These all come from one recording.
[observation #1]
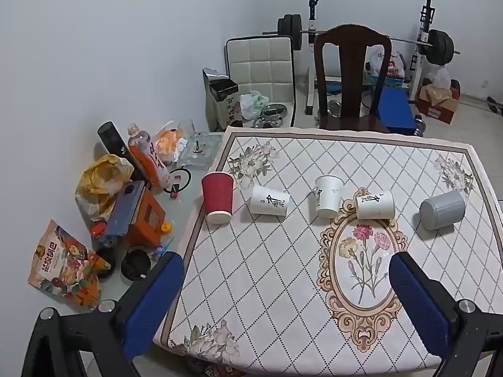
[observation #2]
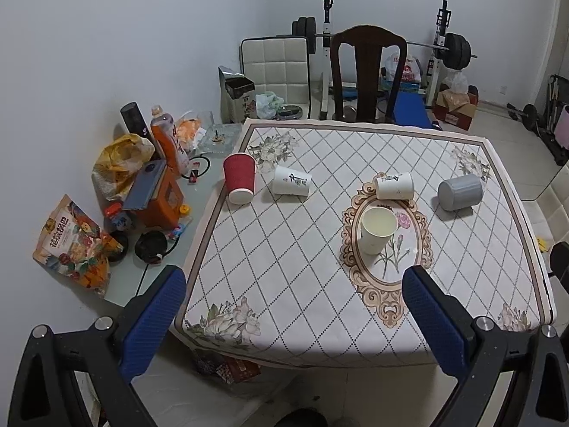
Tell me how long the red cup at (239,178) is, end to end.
About 5.4 inches.
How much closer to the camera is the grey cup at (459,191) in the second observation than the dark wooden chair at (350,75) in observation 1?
27.2 inches.
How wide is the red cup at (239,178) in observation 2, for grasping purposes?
About 2.9 inches.
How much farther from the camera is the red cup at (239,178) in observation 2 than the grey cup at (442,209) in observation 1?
5.4 inches.
